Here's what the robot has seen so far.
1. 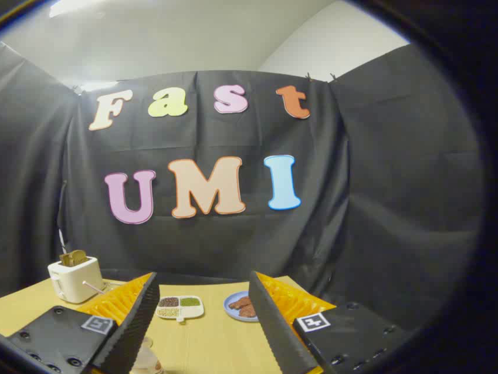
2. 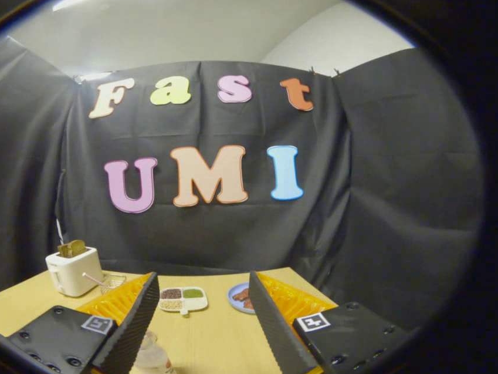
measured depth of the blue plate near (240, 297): 50.9 centimeters
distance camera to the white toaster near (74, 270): 34.5 centimeters
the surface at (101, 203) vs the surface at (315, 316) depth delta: 71.7 centimeters
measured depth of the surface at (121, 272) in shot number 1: 74.3 centimeters
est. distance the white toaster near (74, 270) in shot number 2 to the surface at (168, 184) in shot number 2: 60.7 centimeters
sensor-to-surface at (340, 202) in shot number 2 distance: 93.1 centimeters
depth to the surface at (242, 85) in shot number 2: 98.7 centimeters
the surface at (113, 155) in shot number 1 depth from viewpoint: 87.0 centimeters
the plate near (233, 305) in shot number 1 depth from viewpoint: 50.4 centimeters
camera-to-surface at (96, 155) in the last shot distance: 81.0 centimeters
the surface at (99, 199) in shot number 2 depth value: 78.6 centimeters
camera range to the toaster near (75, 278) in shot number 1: 35.1 centimeters
